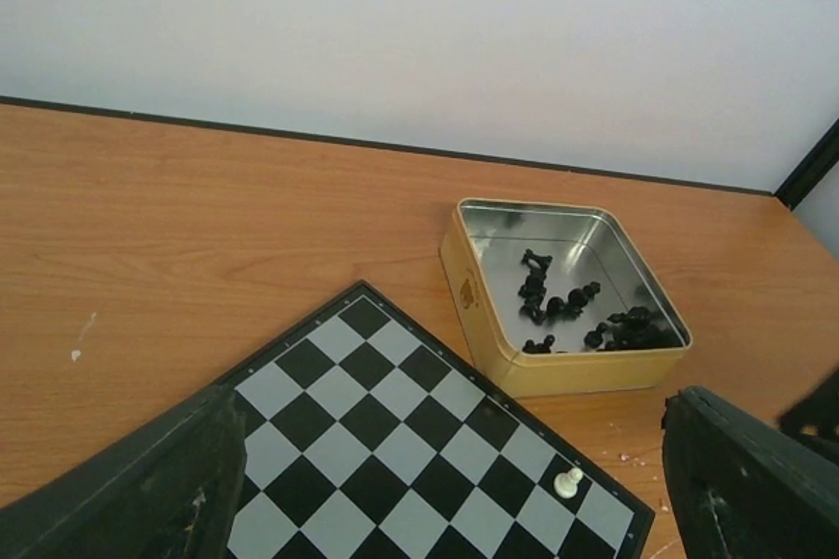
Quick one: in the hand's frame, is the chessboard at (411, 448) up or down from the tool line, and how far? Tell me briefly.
Move 8.7 in down.
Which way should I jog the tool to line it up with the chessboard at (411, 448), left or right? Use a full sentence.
From the hand's current position, the chessboard at (411, 448) is to the left.
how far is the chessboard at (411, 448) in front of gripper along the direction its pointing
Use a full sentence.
Counting only the direction the gripper points, the chessboard at (411, 448) is ahead of the jaw tips by 7.8 in.
